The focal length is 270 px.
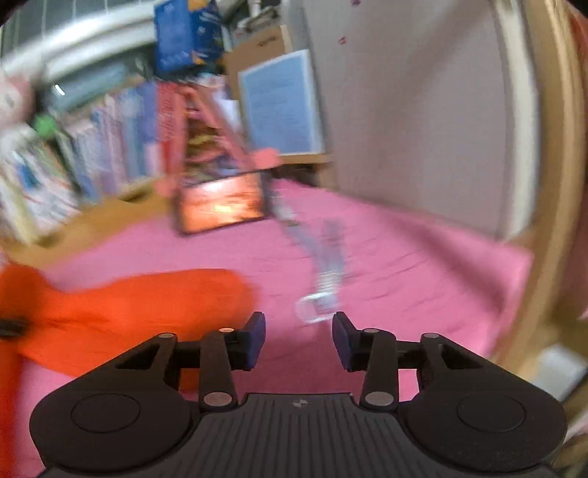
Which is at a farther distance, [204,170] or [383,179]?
[204,170]

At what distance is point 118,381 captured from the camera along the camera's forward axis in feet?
0.18

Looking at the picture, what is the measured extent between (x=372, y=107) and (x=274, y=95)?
20.1 centimetres

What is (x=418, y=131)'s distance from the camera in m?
0.29

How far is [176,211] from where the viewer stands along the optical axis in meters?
0.41

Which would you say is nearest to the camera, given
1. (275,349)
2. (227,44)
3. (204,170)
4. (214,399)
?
(214,399)

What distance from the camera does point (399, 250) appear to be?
276mm

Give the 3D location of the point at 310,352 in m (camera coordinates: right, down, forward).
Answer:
(0.008, 0.071, 0.183)

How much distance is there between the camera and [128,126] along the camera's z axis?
486 mm

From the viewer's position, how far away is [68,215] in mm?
435

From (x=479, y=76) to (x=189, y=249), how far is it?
424 millimetres

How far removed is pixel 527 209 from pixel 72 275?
2.422ft

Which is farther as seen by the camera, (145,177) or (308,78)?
(145,177)

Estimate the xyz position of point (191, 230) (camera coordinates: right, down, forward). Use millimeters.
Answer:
(-173, -34, 414)

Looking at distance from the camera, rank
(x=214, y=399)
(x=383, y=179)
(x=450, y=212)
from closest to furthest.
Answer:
(x=214, y=399) < (x=450, y=212) < (x=383, y=179)

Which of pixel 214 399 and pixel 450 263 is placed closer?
pixel 214 399

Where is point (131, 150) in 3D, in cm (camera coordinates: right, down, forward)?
(-38.4, -23.0, 50.9)

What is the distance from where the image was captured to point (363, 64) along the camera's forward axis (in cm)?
29.9

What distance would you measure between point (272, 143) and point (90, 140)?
41.2 centimetres

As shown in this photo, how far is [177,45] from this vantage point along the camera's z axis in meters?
0.44

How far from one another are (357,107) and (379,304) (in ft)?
0.93

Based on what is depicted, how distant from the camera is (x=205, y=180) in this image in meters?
0.43

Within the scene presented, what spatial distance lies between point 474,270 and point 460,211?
9.5cm
